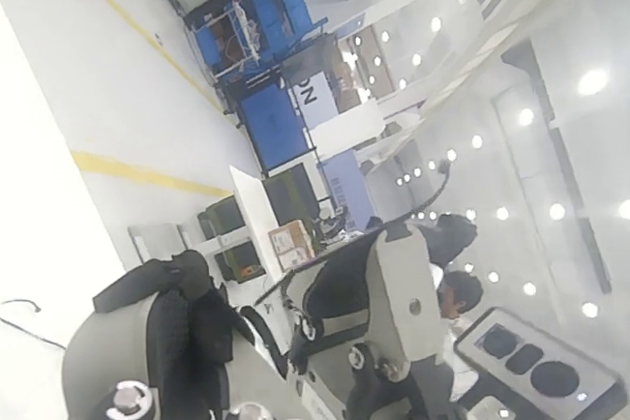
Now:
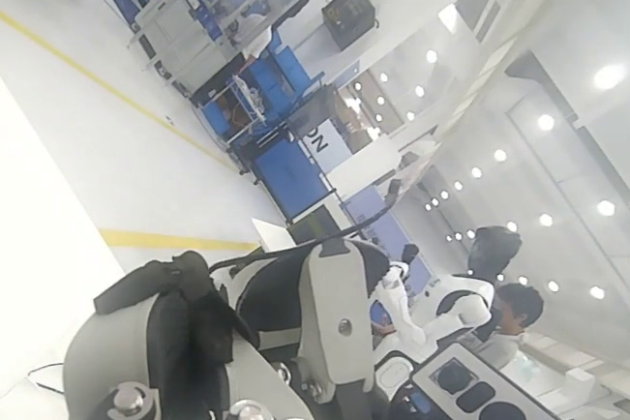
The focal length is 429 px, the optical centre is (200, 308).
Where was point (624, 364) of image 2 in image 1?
hidden
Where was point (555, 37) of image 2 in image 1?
[555, 30]
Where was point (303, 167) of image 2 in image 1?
[288, 118]
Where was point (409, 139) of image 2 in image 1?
[396, 109]
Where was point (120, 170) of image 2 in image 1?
[99, 88]
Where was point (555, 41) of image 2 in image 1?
[554, 34]
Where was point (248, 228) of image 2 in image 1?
[224, 175]
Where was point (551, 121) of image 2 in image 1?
[530, 116]
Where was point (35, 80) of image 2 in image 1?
out of view
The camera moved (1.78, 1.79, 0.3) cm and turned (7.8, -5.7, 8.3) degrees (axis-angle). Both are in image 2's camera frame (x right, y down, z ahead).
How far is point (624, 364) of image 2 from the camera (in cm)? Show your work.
In image 1: hidden, so can't triangulate
Estimated depth ≈ 596.0 cm
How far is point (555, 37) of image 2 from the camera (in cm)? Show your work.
In image 1: (555, 30)
Lens distortion: small
Without the rotation = (555, 30) rotated by (-7.8, 5.7, -8.3) degrees = (556, 38)
Disparity in x = 556 − 555 = 1 px, too small to triangulate
Estimated depth ≈ 453.1 cm
